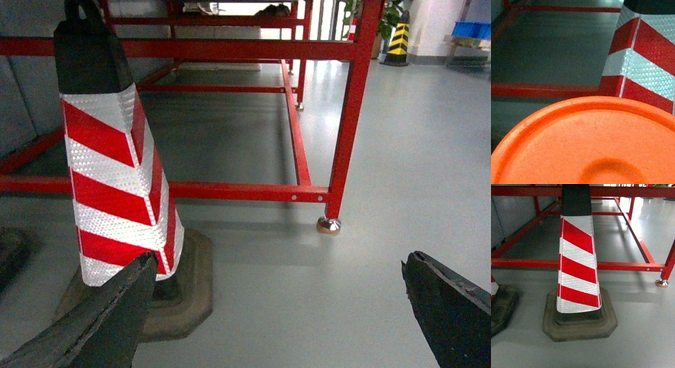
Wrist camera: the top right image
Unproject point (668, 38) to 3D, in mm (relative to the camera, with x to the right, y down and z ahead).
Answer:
(180, -114, 563)

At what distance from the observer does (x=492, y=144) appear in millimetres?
793

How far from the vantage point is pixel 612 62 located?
0.638m

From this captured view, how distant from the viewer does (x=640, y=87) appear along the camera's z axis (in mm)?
595

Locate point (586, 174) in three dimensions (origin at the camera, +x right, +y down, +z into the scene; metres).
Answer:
(0.001, 0.033, 0.101)

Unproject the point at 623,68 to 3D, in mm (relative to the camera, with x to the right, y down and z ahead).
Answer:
(87, -53, 580)

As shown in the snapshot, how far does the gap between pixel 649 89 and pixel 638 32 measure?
0.443ft

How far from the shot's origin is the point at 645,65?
22.68 inches

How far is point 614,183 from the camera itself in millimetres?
102

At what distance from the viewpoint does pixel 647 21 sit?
1.771 ft

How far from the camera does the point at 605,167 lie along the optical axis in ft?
0.344

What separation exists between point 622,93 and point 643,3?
19.6 centimetres

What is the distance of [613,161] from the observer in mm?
106

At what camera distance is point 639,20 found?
0.539 metres
